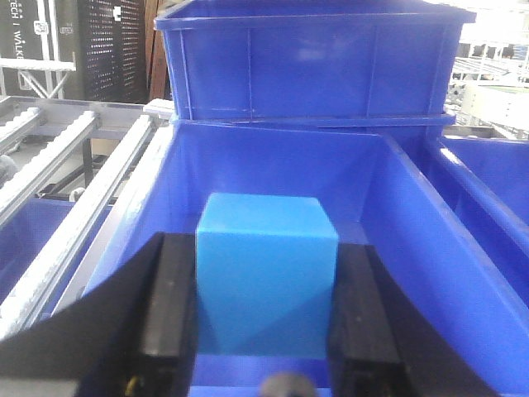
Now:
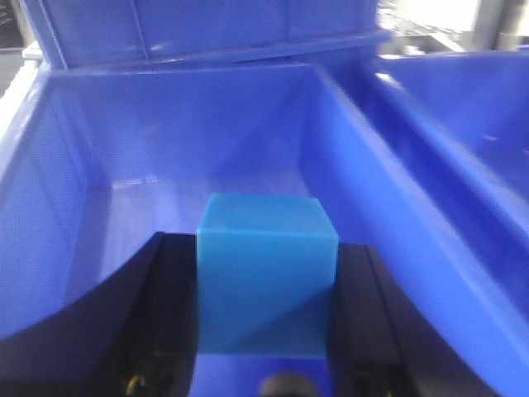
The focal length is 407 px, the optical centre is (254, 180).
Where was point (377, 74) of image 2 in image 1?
[439, 149]
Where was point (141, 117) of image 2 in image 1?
[239, 162]
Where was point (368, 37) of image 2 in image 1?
[433, 119]
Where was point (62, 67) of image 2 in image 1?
[188, 118]
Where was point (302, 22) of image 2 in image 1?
[378, 102]
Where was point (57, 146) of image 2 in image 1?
[177, 175]
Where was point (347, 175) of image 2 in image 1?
[407, 224]
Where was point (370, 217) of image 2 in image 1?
[425, 258]
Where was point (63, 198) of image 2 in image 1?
[174, 215]
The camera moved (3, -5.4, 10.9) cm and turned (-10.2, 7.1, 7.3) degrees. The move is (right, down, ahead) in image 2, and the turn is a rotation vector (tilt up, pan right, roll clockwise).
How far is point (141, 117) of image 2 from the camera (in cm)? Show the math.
Same point in image 1: (239, 162)
Lens distortion: small
With the camera's turn undone = (239, 162) rotated by (10.2, -7.1, -7.3) degrees = (180, 93)
Parallax in x = 180 - 141 = 39 px
Pixels from centre = 180 - 254 = -74 px
Depth = (focal length * move right - pixels from centre * move ahead) / parallax = (407 * 3 - (-74) * 10.9) / 39 = (1221 - (-806.6)) / 39 = 2027.6 / 39 = 52.0 cm
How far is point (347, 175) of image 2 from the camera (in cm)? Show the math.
Same point in image 1: (407, 224)
Lens distortion: small
With the camera's turn undone = (407, 224) rotated by (10.2, -7.1, -7.3) degrees = (351, 135)
Parallax in y = 135 - 175 = -40 px
Pixels from centre = 135 - 180 = -45 px
Depth = (focal length * move down - pixels from centre * move ahead) / parallax = (407 * (-5.4) - (-45) * 10.9) / (-40) = (-2197.8 - (-490.5)) / (-40) = -1707.3 / (-40) = 42.7 cm
